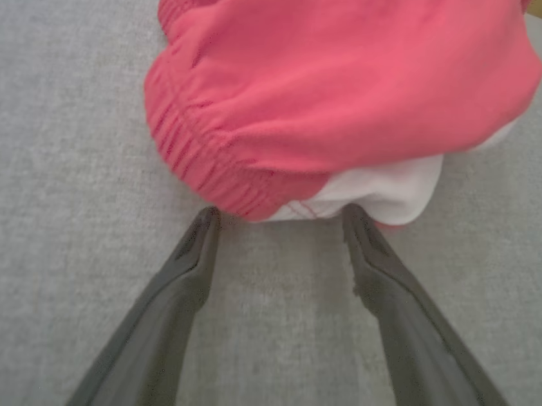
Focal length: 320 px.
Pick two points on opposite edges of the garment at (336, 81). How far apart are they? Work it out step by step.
Physical span ≈ 12.4 cm
Edges: (145, 81), (539, 81)
Span in the image = 539 - 145 = 394 px
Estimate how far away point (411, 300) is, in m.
0.070
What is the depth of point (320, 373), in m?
0.093
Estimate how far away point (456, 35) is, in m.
0.095
